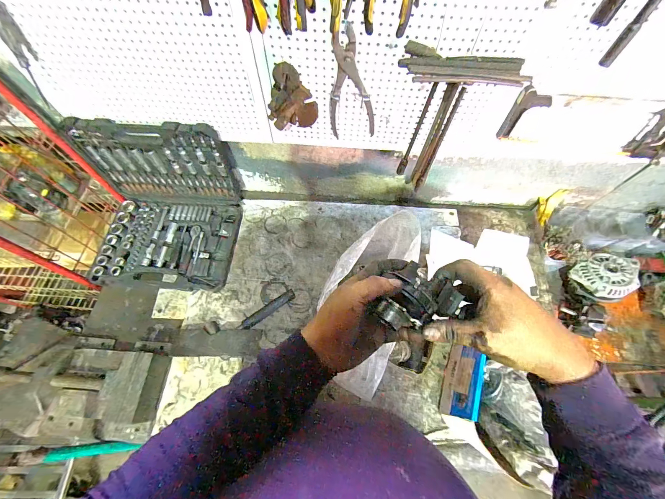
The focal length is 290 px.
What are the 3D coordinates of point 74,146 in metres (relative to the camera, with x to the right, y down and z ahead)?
(-0.698, -0.279, 0.793)

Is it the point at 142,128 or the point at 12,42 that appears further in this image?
the point at 142,128

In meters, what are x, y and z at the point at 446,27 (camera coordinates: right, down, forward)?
(0.190, -0.372, 0.491)

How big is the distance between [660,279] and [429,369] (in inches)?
31.91

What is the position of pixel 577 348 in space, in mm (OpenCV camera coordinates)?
(220, 89, 264)

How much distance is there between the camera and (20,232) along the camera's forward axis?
0.809 m

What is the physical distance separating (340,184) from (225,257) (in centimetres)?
42.3

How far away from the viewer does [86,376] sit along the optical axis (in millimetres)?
704

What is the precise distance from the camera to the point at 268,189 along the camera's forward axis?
3.238 ft

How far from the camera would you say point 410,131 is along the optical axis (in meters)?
0.691

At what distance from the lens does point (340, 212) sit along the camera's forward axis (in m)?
0.937

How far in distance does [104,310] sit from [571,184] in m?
1.409

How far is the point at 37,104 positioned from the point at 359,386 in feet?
3.172

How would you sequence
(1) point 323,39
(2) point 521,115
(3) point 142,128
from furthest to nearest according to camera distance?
(3) point 142,128
(2) point 521,115
(1) point 323,39

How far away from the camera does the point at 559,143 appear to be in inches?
29.08

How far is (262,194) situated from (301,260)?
288 millimetres

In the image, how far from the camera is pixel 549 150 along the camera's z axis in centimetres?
77.9

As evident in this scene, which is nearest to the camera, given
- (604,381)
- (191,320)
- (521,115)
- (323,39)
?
(604,381)

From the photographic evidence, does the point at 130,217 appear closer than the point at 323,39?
No

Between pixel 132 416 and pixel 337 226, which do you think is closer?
pixel 132 416

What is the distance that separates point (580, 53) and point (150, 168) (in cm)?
100.5

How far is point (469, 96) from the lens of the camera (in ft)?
1.974

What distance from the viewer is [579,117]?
0.618 metres
